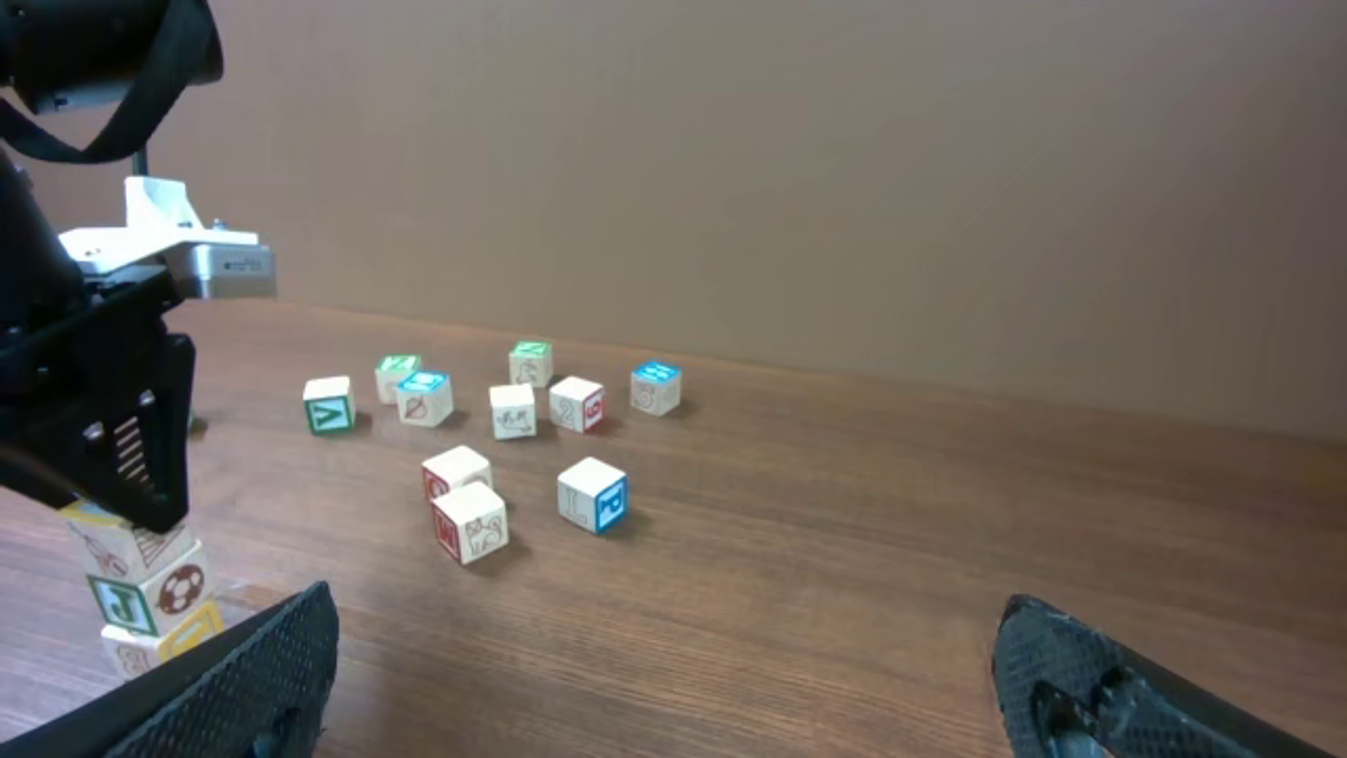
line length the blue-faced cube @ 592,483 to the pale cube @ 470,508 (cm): 7.0
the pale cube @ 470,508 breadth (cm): 4.3
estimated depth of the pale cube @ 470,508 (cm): 37.7
